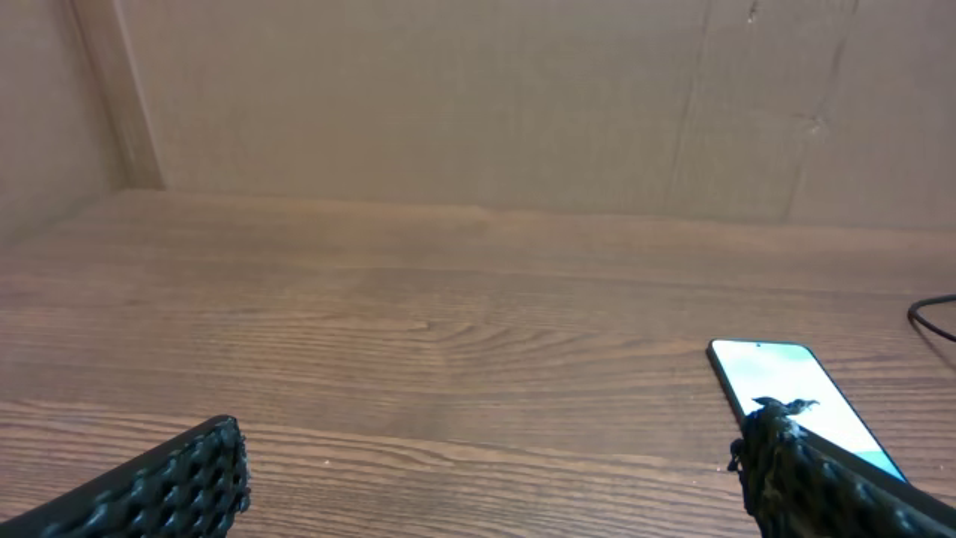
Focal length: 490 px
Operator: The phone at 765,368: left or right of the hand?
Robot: right
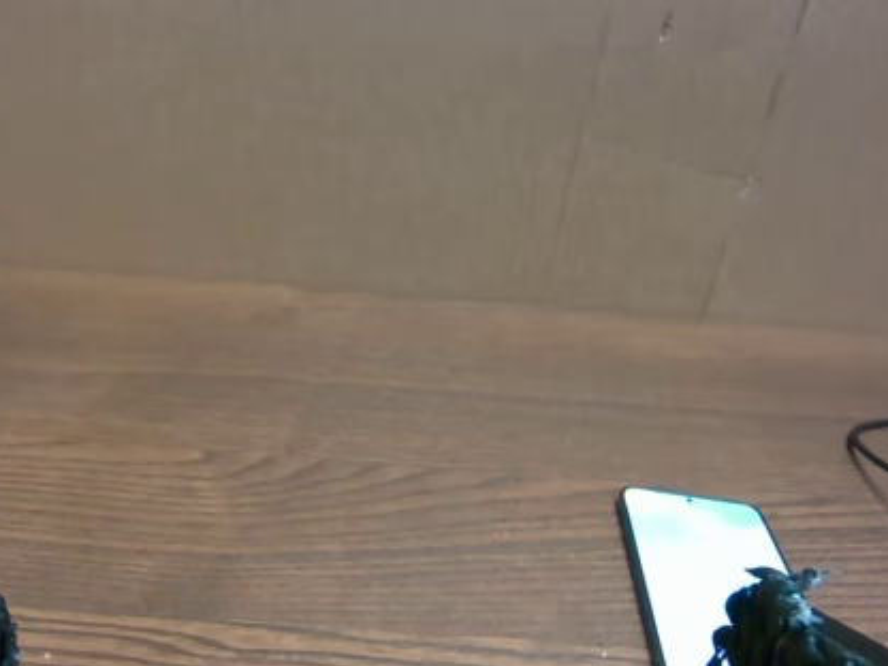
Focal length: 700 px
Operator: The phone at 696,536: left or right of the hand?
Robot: right
